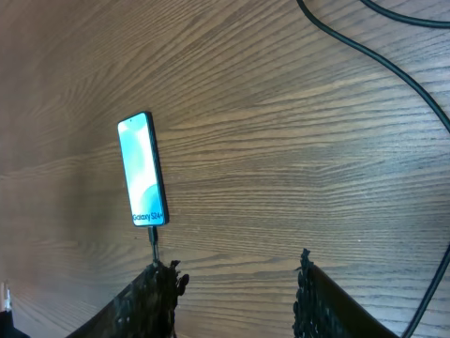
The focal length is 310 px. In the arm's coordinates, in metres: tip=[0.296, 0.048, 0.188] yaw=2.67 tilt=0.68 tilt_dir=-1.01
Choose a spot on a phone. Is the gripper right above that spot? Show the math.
Phone: pixel (135, 127)
Where the gripper would land: (374, 189)
Gap right in the image ≈ -0.318 m
Gap up in the image ≈ 0.057 m
Image right, in the arm's axes = (cos(yaw), sin(yaw)) = (cos(2.67), sin(2.67)) = (-0.891, 0.454)
Image up, in the arm's axes = (-sin(yaw), cos(yaw)) = (-0.454, -0.891)
Move = gap right × image right + gap up × image up = -0.318 × (-0.891, 0.454) + 0.057 × (-0.454, -0.891) = (0.257, -0.195) m
Goal = tip + move = (0.296, 0.048) + (0.257, -0.195) = (0.553, -0.147) m
Distance to move = √(0.257² + (-0.195)²) = 0.323 m
Lined up (within 0.02 m)? 0.323 ≥ 0.02, so no
